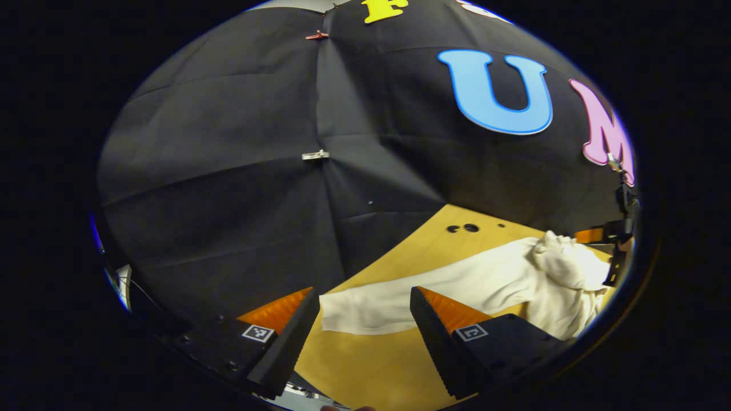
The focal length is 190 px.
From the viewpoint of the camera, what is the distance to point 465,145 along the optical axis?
44.2 centimetres

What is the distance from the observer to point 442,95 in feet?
1.232

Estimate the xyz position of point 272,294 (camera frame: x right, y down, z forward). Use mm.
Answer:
(-349, 368, 552)

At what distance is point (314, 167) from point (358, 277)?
0.406m

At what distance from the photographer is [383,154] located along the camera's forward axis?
604mm

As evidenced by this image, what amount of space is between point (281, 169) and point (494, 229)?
2.267 feet

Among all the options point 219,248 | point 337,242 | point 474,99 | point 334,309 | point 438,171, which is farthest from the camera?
point 337,242

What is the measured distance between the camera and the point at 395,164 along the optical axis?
618 mm

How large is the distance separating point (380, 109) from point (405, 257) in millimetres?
520

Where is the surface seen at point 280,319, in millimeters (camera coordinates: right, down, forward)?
(-52, 76, 82)

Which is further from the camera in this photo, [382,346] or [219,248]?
[219,248]

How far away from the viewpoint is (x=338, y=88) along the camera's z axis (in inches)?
19.28

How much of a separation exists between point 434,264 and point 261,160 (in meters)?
0.554

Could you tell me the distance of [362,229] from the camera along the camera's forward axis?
28.69 inches

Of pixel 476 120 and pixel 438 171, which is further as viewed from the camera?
pixel 438 171

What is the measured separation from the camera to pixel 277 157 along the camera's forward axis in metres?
0.476

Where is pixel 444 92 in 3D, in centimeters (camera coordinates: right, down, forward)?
(21.5, -35.8, 36.5)

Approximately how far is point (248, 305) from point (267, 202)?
0.449 metres

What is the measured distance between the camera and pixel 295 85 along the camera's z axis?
41.9 cm

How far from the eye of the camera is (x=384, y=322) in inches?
9.39

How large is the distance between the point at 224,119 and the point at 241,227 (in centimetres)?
36.9

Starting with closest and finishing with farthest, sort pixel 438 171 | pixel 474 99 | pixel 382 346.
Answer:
pixel 382 346, pixel 474 99, pixel 438 171

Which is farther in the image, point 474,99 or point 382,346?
point 474,99
